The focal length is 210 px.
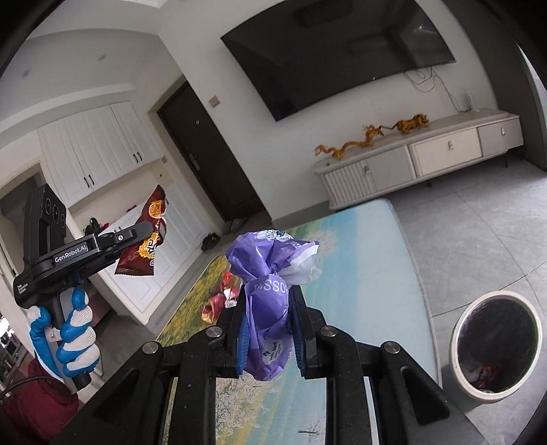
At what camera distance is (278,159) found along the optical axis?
157.9cm

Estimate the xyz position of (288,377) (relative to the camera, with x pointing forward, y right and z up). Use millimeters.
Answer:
(220, 23, -172)

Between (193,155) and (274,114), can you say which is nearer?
(274,114)

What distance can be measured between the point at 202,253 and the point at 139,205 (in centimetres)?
97.7

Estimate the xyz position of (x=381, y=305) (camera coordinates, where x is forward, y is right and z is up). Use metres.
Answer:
(0.238, 0.146, -0.087)

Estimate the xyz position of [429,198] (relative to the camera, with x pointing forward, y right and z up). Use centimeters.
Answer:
(105.2, 102.3, 26.0)

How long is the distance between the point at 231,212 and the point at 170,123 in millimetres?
1526

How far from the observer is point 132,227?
0.190 metres

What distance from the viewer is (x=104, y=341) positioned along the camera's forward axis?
192.2cm

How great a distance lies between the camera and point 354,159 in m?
1.134

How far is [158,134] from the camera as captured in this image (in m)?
2.207

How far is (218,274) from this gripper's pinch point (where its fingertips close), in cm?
48.9

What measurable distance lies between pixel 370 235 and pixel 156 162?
2790 millimetres

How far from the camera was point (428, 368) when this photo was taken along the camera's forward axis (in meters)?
0.134

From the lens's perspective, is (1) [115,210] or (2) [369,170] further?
(1) [115,210]

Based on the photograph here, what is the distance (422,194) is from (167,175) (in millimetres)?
2775

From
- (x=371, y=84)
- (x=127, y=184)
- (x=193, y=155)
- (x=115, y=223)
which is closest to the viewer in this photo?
(x=371, y=84)

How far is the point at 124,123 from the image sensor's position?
1.852 meters

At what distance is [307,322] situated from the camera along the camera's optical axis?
0.289ft

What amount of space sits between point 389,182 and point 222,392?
134.9 centimetres

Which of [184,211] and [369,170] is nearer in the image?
[369,170]

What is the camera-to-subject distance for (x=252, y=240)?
13.9 cm

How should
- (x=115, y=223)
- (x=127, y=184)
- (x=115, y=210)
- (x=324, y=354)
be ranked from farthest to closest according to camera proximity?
(x=127, y=184)
(x=115, y=210)
(x=115, y=223)
(x=324, y=354)

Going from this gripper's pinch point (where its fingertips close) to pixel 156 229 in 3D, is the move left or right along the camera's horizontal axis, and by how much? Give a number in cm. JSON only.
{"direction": "left", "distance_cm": 12.9}

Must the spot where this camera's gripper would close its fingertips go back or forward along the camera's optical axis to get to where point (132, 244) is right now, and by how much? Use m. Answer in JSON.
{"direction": "forward", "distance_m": 0.064}

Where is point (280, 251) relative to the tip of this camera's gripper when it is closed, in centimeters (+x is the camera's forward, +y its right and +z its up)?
(-0.3, 0.5, 2.9)

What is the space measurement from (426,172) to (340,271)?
47.68 inches
